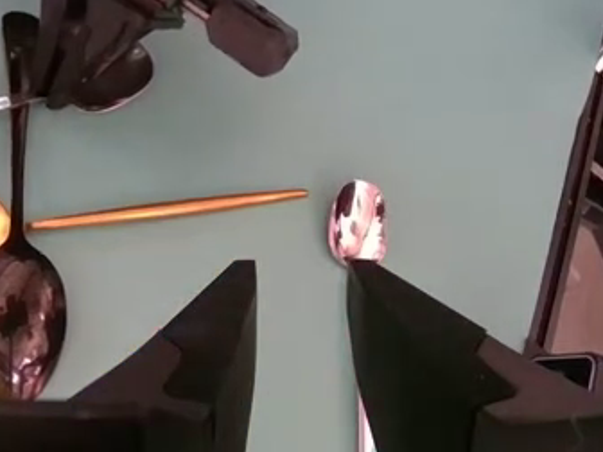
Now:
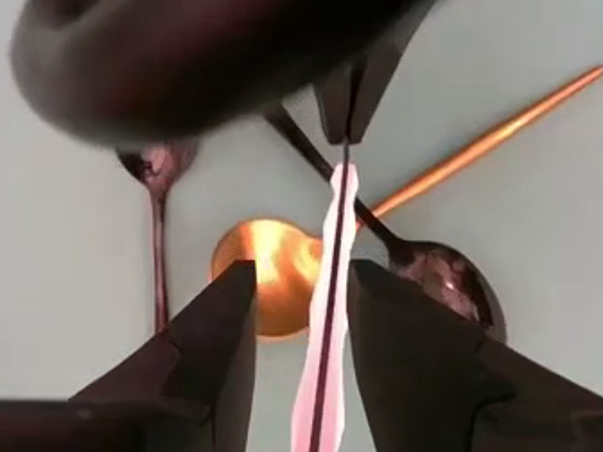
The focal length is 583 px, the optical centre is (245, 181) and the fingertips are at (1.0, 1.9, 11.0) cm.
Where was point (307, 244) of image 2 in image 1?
out of view
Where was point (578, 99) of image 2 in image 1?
[267, 209]
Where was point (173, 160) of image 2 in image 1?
out of view
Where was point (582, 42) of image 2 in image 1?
[286, 167]
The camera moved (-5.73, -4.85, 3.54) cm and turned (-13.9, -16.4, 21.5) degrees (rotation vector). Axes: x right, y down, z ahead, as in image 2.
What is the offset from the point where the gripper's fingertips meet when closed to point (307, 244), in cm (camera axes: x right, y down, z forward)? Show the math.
Match in image 1: out of view, so can't triangulate
Depth: about 24.4 cm
Right of the camera = (x - centre x) * depth / focal length = (307 - 245) * 24.4 / 583 = 2.6 cm
Down from the camera = (y - centre y) * depth / focal length = (244 - 181) * 24.4 / 583 = 2.6 cm
From the fingertips = (right, down, depth) - fingertips = (2.6, 2.6, 24.4) - (1.0, 1.9, 11.0) = (1.6, 0.7, 13.4) cm
Would the fingertips close on that exact spot? no
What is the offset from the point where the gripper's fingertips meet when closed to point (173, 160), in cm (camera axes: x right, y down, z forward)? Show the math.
Match in image 1: out of view, so can't triangulate
Depth: about 25.1 cm
Right of the camera = (x - centre x) * depth / focal length = (173 - 245) * 25.1 / 583 = -3.1 cm
Down from the camera = (y - centre y) * depth / focal length = (160 - 181) * 25.1 / 583 = -0.9 cm
From the fingertips = (right, down, depth) - fingertips = (-3.1, -0.9, 25.1) - (1.0, 1.9, 11.0) = (-4.1, -2.8, 14.1) cm
Would the fingertips close on that exact spot? no
